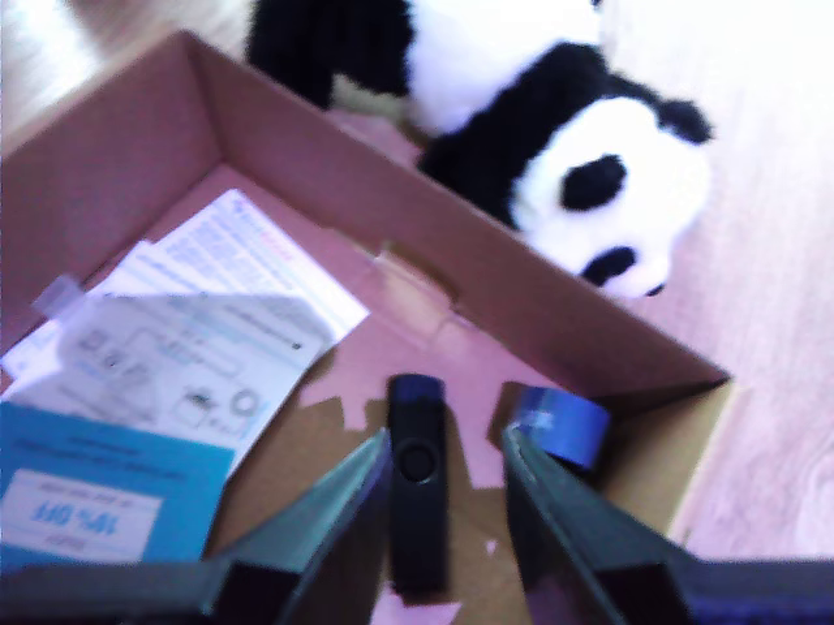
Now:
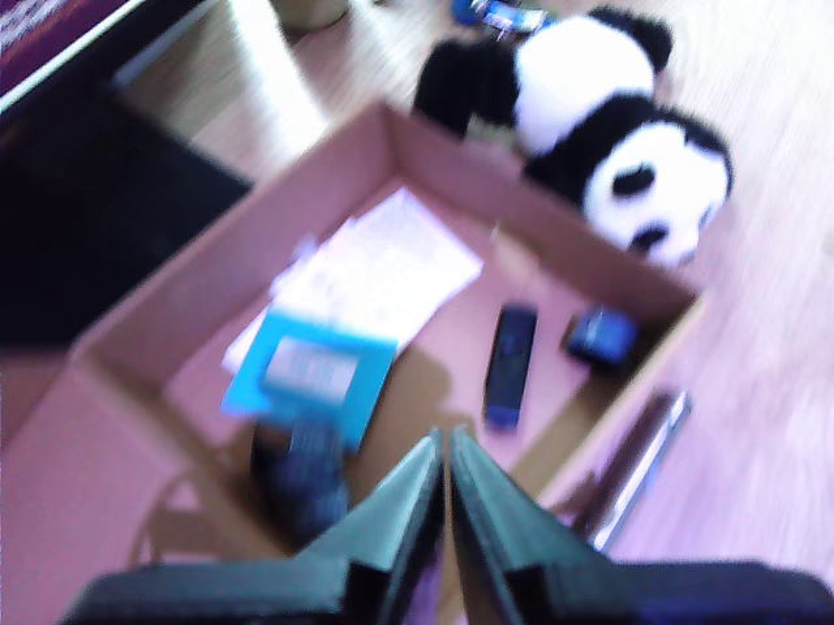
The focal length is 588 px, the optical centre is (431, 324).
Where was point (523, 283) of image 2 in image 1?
[427, 339]
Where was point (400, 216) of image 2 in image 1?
[229, 233]
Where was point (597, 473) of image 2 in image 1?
out of view
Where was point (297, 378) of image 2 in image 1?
[53, 531]
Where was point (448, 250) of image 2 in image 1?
[311, 287]
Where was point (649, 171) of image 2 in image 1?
[615, 170]
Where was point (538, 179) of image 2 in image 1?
[439, 176]
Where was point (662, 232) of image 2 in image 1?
[630, 259]
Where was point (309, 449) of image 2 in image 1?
out of view
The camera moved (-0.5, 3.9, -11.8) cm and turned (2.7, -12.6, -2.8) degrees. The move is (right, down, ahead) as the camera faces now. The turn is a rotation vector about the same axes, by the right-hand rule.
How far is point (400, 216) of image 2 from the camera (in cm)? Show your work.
Match in image 1: (229, 233)
Lens distortion: small
Corrected for the turn = (229, 233) rotated by (-2.7, 12.6, 2.8) degrees = (370, 259)
Shift in y = 259 − 216 = 43 px
Pixels from centre = 259 − 324 = -65 px
Depth = (focal length × move down − pixels from centre × move ahead) ÷ shift = (588 × 3.9 − (-65) × (-11.8)) ÷ 43 = (2293.2 − 767) ÷ 43 = 1526.2 ÷ 43 = 35.5 cm
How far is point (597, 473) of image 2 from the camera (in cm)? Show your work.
Match in image 1: out of view, so can't triangulate
Depth by eye ≈ 28.4 cm
